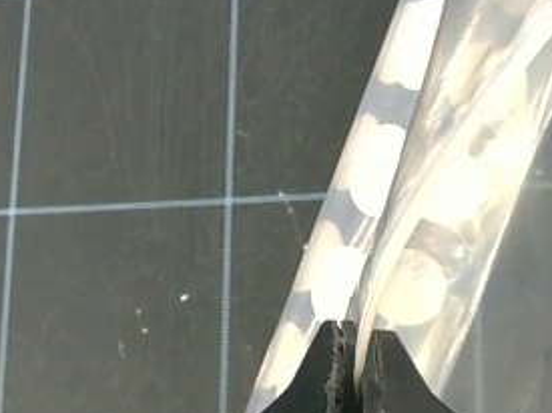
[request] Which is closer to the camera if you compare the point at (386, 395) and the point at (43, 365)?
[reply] The nearer one is the point at (386, 395).
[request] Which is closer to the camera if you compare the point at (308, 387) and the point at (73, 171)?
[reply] The nearer one is the point at (308, 387).
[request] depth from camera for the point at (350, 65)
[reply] It's about 334 millimeters away.
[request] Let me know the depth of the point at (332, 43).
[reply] 339 millimeters, roughly.
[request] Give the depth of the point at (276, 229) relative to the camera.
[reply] Close to 330 millimeters.
